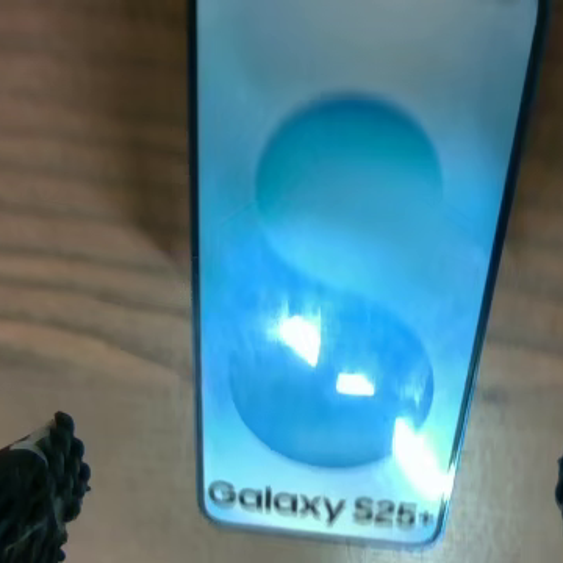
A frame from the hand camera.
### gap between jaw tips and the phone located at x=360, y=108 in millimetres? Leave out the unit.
73

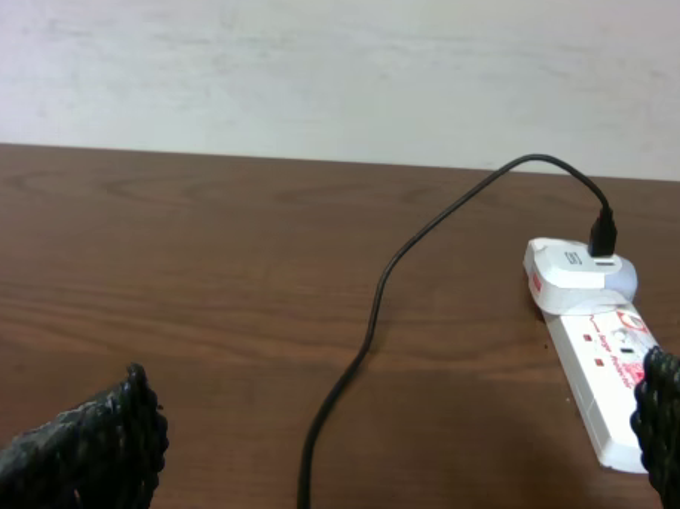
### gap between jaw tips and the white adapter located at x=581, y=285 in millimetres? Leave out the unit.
272

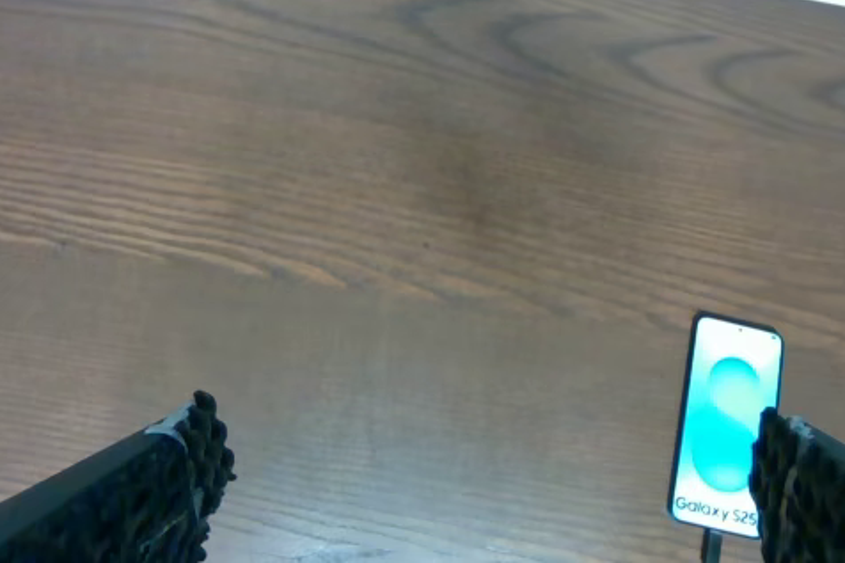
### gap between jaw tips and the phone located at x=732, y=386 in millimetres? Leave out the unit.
412

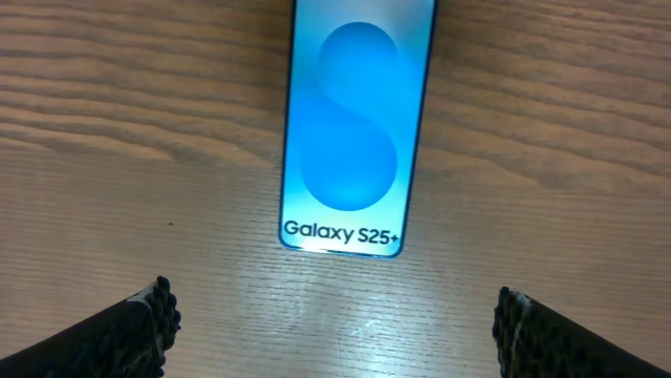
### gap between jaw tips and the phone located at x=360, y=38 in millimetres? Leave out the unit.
141

